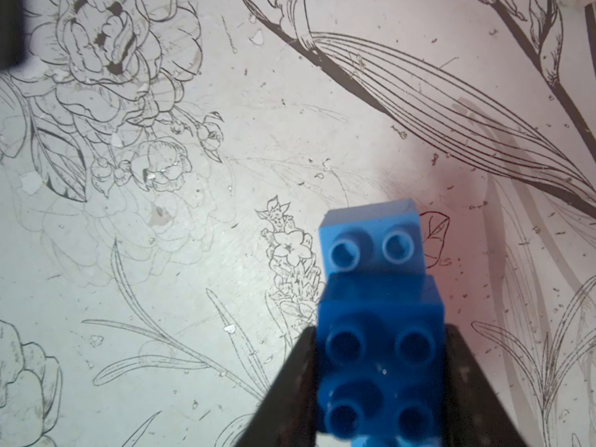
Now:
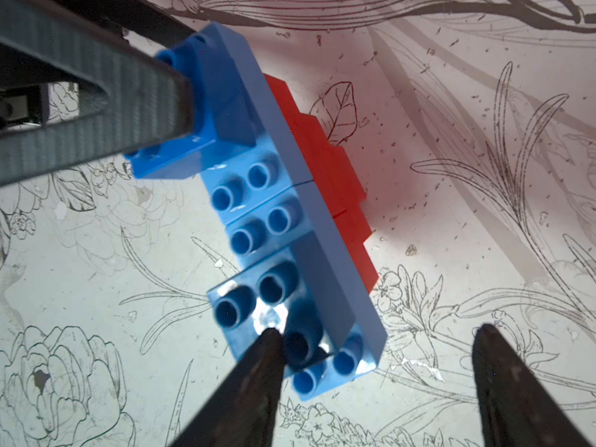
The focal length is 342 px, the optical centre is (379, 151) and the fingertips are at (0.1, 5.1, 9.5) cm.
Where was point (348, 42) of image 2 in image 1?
[463, 177]
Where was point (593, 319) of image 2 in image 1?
out of view
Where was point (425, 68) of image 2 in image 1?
[525, 242]
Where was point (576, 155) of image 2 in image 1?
out of view
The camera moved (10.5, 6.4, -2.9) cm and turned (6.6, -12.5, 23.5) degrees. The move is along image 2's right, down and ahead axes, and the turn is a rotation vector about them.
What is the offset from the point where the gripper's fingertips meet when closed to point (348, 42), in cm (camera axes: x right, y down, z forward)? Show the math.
In image 1: (463, 177)
Lens distortion: small
Without the rotation = (463, 177) rotated by (-6.6, 12.5, -23.5) degrees = (560, 165)
Disparity in x = 560 - 348 = 212 px
Pixels from centre = 560 - 379 = 181 px
Depth = (focal length * move right - pixels from centre * move ahead) / disparity = (342 * 10.5 - 181 * (-2.9)) / 212 = (3591 - (-524.9)) / 212 = 4115.9 / 212 = 19.4 cm
Right of the camera ≈ -1.8 cm
Down from the camera ≈ -5.8 cm
Offset = (right, down, depth) - fingertips = (-1.8, -5.8, 19.4) - (0.1, 5.1, 9.5) = (-1.9, -10.9, 9.9) cm
Would the fingertips close on that exact spot? no
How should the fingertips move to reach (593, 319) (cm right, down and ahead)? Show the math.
In image 1: out of view, so can't triangulate
Depth ≈ 16.8 cm
Right of the camera ≈ 10.6 cm
Down from the camera ≈ 7.8 cm
Offset = (right, down, depth) - fingertips = (10.6, 7.8, 16.8) - (0.1, 5.1, 9.5) = (10.5, 2.7, 7.3) cm
Would the fingertips close on that exact spot? no
